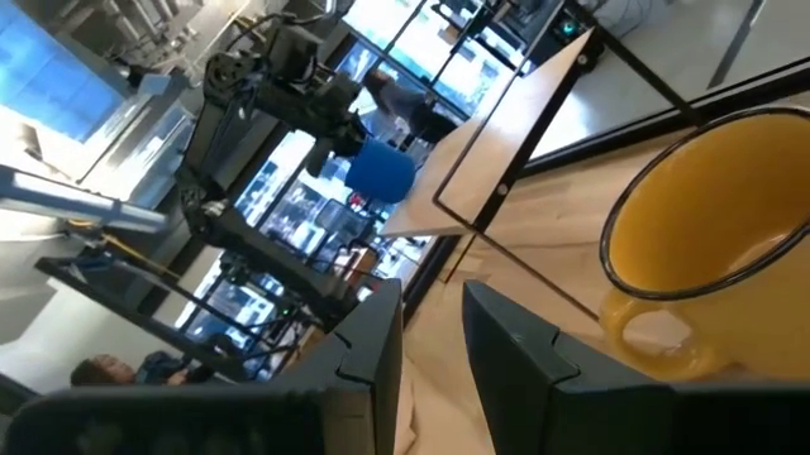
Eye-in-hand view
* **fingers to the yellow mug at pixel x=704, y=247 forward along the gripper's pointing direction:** 5.3 inches
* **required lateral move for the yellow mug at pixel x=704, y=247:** right
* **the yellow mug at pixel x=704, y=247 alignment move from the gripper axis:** right 6.9 inches; down 1.8 inches
